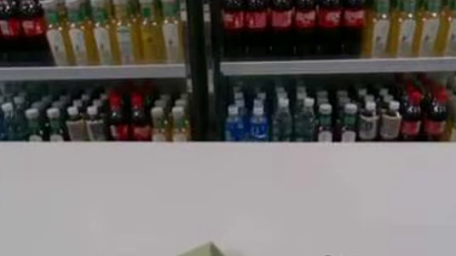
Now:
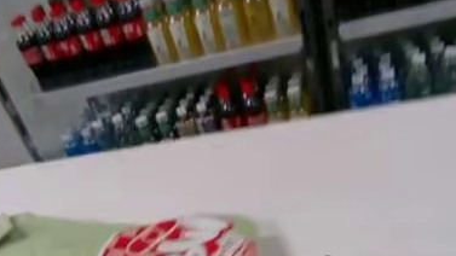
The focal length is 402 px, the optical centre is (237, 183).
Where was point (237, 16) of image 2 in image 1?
[134, 35]
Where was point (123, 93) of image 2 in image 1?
[18, 83]
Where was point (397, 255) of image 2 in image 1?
[127, 244]
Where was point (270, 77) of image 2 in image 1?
[160, 95]
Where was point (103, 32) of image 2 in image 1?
[2, 21]
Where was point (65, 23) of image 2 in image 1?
out of view
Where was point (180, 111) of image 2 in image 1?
[72, 110]
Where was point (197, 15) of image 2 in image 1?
[97, 26]
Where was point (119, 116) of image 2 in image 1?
[9, 105]
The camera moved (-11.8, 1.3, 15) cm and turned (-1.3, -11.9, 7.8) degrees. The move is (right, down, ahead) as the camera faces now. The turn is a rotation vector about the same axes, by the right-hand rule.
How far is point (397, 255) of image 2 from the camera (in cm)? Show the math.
Match in image 1: (127, 244)
Lens distortion: small
Without the rotation = (127, 244) rotated by (1.3, 11.9, -7.8) degrees = (221, 241)
Shift in x = 221 - 397 = -176 px
Pixels from centre = 221 - 237 = -16 px
Depth = (focal length * move right - pixels from centre * move ahead) / shift = (402 * (-11.8) - (-16) * 15) / (-176) = (-4743.6 - (-240)) / (-176) = -4503.6 / (-176) = 25.6 cm
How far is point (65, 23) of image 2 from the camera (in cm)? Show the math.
Match in image 1: out of view, so can't triangulate
Depth: about 118.5 cm
